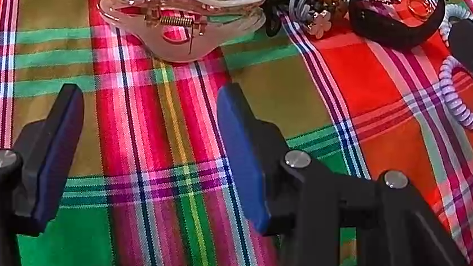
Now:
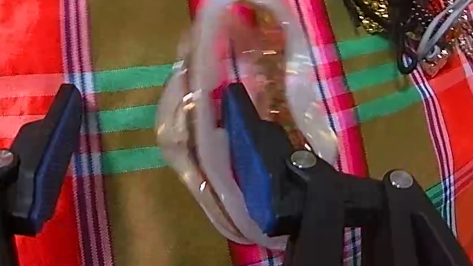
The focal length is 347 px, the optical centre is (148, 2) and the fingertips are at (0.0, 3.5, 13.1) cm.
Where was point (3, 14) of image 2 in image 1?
out of view
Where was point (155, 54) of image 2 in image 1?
[61, 20]
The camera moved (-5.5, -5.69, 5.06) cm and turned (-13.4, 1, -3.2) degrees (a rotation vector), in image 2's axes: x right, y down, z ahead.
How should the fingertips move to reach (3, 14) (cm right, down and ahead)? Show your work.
In image 1: out of view, so can't triangulate
Estimated depth ≈ 13.9 cm
Right of the camera ≈ -6.2 cm
Down from the camera ≈ 0.5 cm
Offset = (right, down, depth) - fingertips = (-6.2, 0.5, 13.9) - (0.0, 3.5, 13.1) = (-6.2, -3.0, 0.8) cm
Is that point where the fingertips would close? no
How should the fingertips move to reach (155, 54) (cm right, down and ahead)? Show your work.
In image 1: (61, 20)
Lens distortion: small
Corrected for the turn = (61, 20) rotated by (13.4, -1, 3.2) degrees = (54, -67)
Parallax in y = -67 - 54 = -121 px
Pixels from centre = -67 - 2 = -69 px
Depth = (focal length · move down - pixels from centre · move ahead) / parallax = (347 · (-5.69) - (-69) · 5.06) / (-121) = (-1974.43 - (-349.14)) / (-121) = -1625.29 / (-121) = 13.4 cm
Right of the camera = (x - centre x) · depth / focal length = (155 - 148) · 13.4 / 347 = 0.3 cm
Down from the camera = (y - centre y) · depth / focal length = (54 - 2) · 13.4 / 347 = 2.0 cm
Offset = (right, down, depth) - fingertips = (0.3, 2.0, 13.4) - (0.0, 3.5, 13.1) = (0.3, -1.5, 0.3) cm
Is that point where the fingertips would close? maybe
